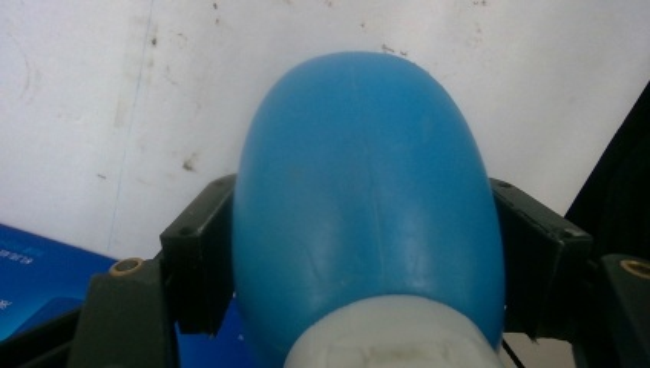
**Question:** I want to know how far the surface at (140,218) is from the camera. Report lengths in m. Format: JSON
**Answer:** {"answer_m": 0.226}

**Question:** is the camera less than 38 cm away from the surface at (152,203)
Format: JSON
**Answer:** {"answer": true}

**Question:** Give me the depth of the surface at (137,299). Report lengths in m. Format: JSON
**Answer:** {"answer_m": 0.061}

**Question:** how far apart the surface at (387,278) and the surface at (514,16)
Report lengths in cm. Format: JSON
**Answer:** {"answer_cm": 20.3}

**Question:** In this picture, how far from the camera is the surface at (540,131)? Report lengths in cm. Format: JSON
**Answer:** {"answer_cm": 21.5}

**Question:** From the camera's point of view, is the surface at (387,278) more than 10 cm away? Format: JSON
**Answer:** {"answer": false}

